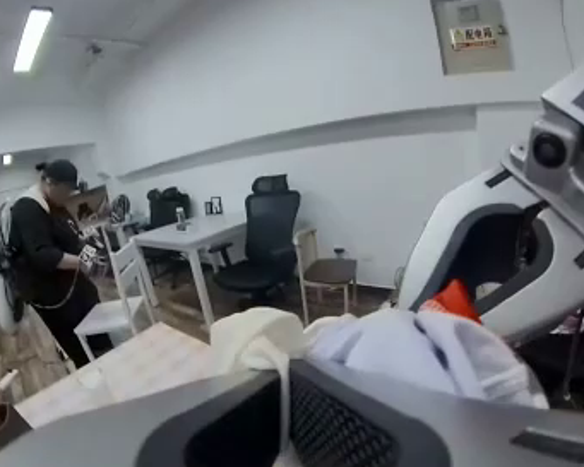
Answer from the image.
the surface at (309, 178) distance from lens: 2.2 m
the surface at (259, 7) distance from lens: 1.8 m
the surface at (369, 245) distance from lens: 2.1 m
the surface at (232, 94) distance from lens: 2.2 m
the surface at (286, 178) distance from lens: 2.1 m
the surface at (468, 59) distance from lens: 1.3 m
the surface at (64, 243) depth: 1.2 m
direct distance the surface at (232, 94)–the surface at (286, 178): 1.0 m
